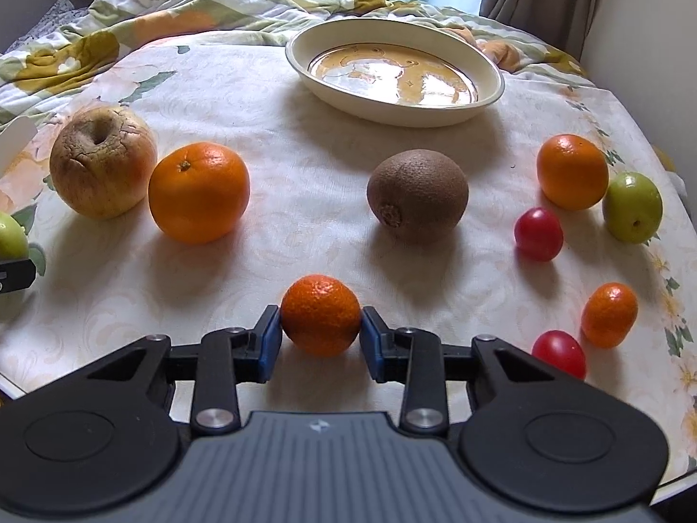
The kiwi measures 5.1 centimeters across.
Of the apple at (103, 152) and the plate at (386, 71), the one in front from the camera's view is the apple.
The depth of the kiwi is 17.3 centimeters.
